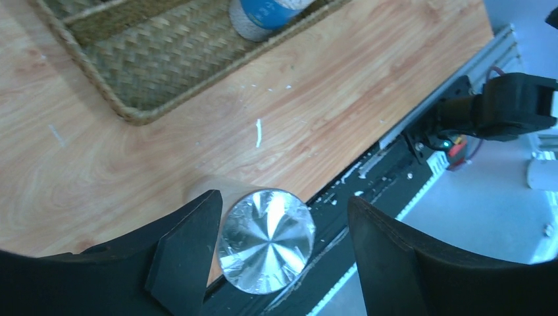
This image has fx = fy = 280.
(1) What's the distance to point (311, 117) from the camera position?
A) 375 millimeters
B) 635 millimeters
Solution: A
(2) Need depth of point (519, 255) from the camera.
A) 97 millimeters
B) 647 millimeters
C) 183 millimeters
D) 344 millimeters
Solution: B
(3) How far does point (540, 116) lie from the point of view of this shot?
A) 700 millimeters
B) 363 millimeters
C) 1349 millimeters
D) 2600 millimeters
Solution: B
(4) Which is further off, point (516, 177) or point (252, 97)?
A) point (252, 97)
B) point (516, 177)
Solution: B
